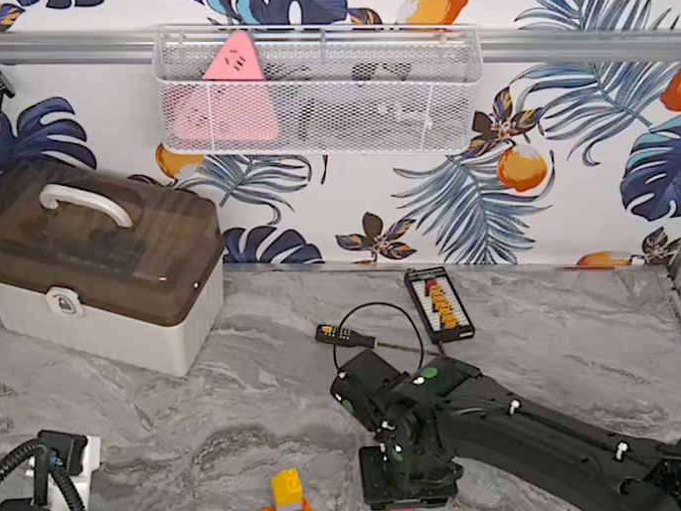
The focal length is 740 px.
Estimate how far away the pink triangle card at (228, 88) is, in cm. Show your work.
Edges: (228, 35), (228, 141)
Real size: about 12.6 cm
Size in the image = 141 - 35 = 106 px
Depth = focal length * real size / size in the image = 740 * 12.6 / 106 = 88.0 cm
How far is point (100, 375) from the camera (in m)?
1.096
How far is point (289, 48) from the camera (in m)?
0.929
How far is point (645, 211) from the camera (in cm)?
117.6
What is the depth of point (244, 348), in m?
1.126
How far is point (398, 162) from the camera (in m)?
1.122
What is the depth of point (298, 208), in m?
1.178
